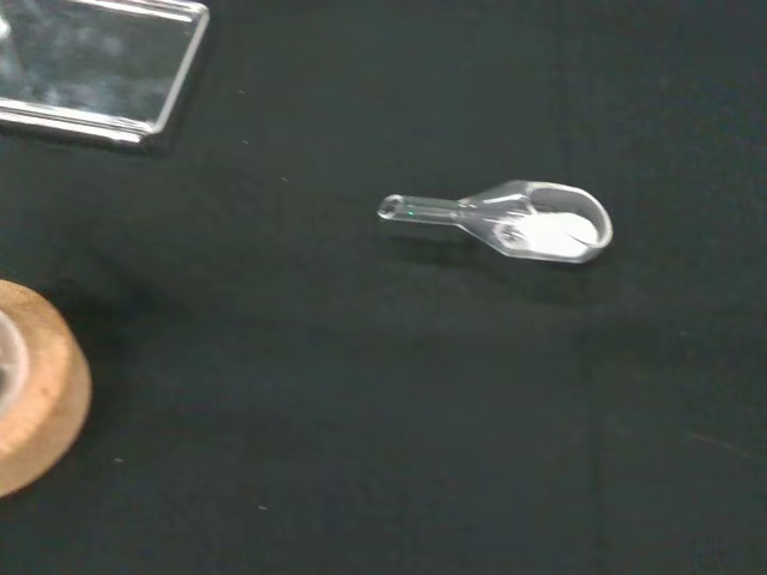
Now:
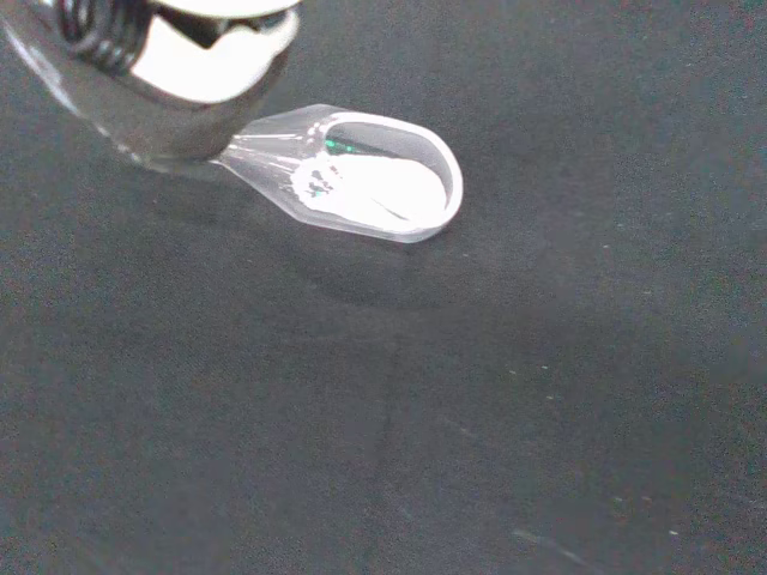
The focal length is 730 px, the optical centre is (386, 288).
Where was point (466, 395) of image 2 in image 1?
[640, 357]
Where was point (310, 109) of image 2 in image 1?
[497, 185]
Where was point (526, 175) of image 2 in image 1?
[644, 216]
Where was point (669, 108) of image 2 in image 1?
[729, 166]
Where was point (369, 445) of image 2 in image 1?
[583, 391]
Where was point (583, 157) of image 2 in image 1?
[679, 202]
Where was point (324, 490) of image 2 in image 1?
[560, 421]
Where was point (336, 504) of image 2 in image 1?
[571, 429]
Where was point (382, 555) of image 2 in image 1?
[609, 459]
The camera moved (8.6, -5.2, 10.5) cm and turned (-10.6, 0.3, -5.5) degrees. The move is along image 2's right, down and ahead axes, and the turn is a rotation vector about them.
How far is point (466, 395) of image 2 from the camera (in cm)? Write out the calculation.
Same point in image 1: (640, 357)
Lens distortion: small
With the camera's turn undone = (640, 357) rotated by (10.6, -0.3, 5.5) degrees = (634, 246)
Disparity in x = 634 - 466 = 168 px
Pixels from centre = 634 - 386 = 248 px
Depth = (focal length * move right - pixels from centre * move ahead) / disparity = (730 * 8.6 - 248 * 10.5) / 168 = (6278 - 2604) / 168 = 3674 / 168 = 21.9 cm
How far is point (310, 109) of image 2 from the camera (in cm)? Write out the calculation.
Same point in image 1: (497, 185)
Lens distortion: small
With the camera's turn undone = (497, 185) rotated by (10.6, -0.3, 5.5) degrees = (514, 54)
Disparity in x = 514 - 310 = 204 px
Pixels from centre = 514 - 386 = 128 px
Depth = (focal length * move right - pixels from centre * move ahead) / disparity = (730 * 8.6 - 128 * 10.5) / 204 = (6278 - 1344) / 204 = 4934 / 204 = 24.2 cm
